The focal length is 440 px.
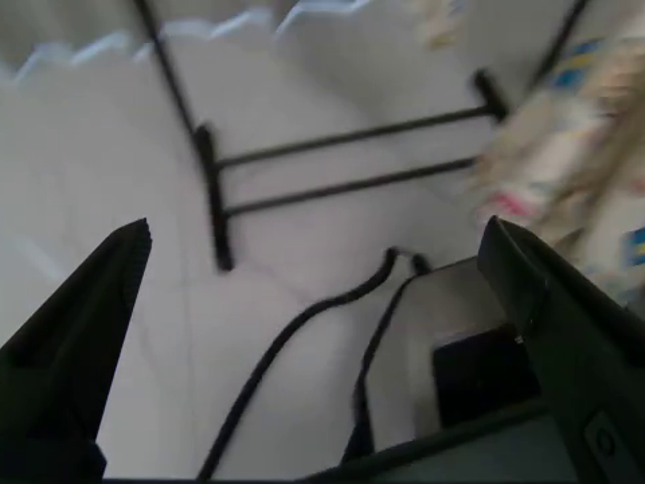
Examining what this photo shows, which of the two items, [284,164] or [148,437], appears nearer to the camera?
[148,437]

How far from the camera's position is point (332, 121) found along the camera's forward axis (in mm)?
1106

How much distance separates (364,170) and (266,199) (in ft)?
0.785

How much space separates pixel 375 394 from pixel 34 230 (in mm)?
846

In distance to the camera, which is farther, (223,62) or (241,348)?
(223,62)

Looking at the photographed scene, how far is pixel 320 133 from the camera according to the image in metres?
1.086

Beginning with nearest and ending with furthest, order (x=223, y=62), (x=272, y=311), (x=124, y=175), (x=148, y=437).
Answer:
1. (x=148, y=437)
2. (x=272, y=311)
3. (x=124, y=175)
4. (x=223, y=62)

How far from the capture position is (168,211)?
96.2cm

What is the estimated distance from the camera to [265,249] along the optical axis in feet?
3.018

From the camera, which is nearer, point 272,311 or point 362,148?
point 272,311

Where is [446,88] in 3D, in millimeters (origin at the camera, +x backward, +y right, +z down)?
(-1154, 315, -395)

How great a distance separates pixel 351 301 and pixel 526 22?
0.973 metres

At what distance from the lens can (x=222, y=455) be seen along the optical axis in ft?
2.366

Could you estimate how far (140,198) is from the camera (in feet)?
3.215

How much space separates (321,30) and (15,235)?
98.0cm

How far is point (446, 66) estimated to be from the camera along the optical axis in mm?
1190

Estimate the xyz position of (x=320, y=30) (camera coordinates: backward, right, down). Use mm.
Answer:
(-1265, -9, -612)

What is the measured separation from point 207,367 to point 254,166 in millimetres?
482

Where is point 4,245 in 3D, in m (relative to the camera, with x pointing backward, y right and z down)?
(-0.910, -0.718, 0.008)

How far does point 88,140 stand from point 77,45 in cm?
34.4

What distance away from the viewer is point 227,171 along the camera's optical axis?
3.356ft

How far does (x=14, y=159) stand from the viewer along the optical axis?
103.8 cm

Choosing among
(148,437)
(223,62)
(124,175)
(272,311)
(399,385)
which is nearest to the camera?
(399,385)
